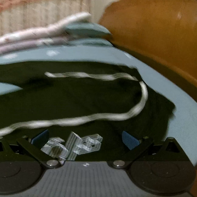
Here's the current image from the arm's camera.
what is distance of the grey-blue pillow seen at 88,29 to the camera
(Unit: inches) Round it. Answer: About 35 inches from the camera.
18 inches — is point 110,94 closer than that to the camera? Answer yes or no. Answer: yes
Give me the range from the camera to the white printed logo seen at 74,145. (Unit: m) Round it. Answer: 0.15 metres or so.
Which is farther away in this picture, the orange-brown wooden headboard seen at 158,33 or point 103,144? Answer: The more distant is the orange-brown wooden headboard seen at 158,33.
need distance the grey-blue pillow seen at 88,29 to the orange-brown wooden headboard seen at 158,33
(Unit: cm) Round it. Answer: They're about 64 centimetres apart.
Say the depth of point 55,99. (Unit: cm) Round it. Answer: The camera is 23 centimetres from point 55,99.
